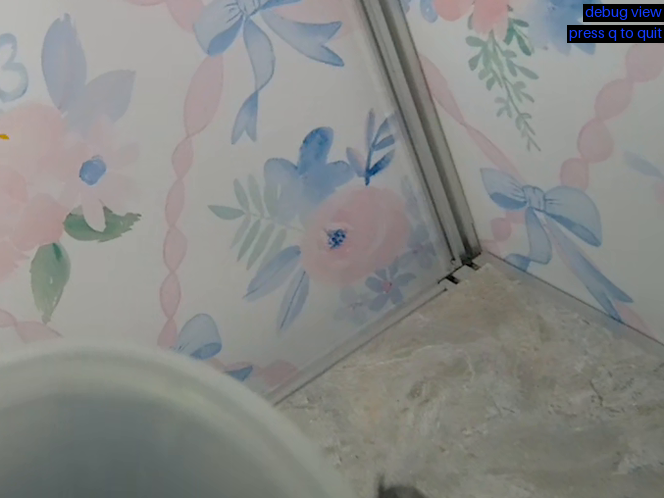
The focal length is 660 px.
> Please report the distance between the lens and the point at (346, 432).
It's about 77.1cm away.
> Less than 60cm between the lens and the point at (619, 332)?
No.
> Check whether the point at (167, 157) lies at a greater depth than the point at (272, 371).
No.
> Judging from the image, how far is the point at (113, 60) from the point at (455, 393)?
That's roughly 47.2cm.
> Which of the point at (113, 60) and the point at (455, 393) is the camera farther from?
Probably the point at (455, 393).
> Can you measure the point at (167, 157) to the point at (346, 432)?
It's about 33.0cm.
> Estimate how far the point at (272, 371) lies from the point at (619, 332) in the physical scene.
roughly 36.1cm
